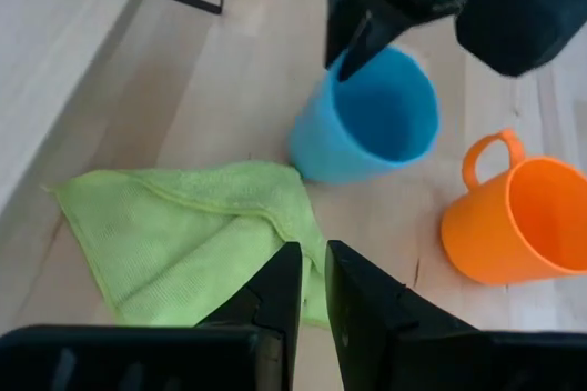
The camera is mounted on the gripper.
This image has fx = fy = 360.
<question>To make the handle at <505, 136>'s bounding box enclose the light blue mug at <364, 131> as well, do you extend it on the left or right side?
A. right
B. left</question>
<answer>B</answer>
<question>Listing the light blue mug at <364, 131> and the handle at <505, 136> by position from left to right, someone accidentally reversed the order. Which ended up first, the handle at <505, 136> or the light blue mug at <364, 131>?
A. the light blue mug
B. the handle</question>
<answer>B</answer>
